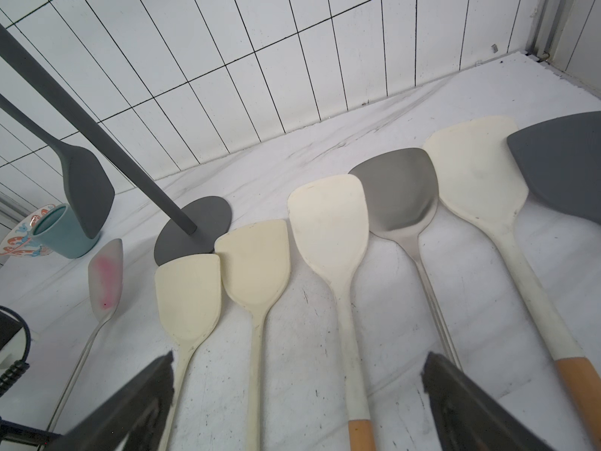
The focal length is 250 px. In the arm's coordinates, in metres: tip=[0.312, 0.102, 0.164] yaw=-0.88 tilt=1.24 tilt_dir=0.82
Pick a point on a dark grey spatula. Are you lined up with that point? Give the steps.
Dark grey spatula: pixel (575, 157)
Where the gripper would land if lowered straight down: (358, 424)
Error right in the picture ≈ 0.230 m
Error up in the picture ≈ 0.176 m
Picture right, in the arm's axes = (cos(yaw), sin(yaw)) = (cos(-0.88), sin(-0.88)) = (0.637, -0.771)
Picture up, in the arm's axes = (-sin(yaw), cos(yaw)) = (0.771, 0.637)
Move = error right × picture right + error up × picture up = 0.230 × (0.637, -0.771) + 0.176 × (0.771, 0.637) = (0.282, -0.065) m
Target = tip + move = (0.312, 0.102) + (0.282, -0.065) = (0.594, 0.037) m
Distance to move = √(0.282² + (-0.065)²) = 0.289 m
Lined up (within 0.02 m)? 0.289 ≥ 0.02, so no
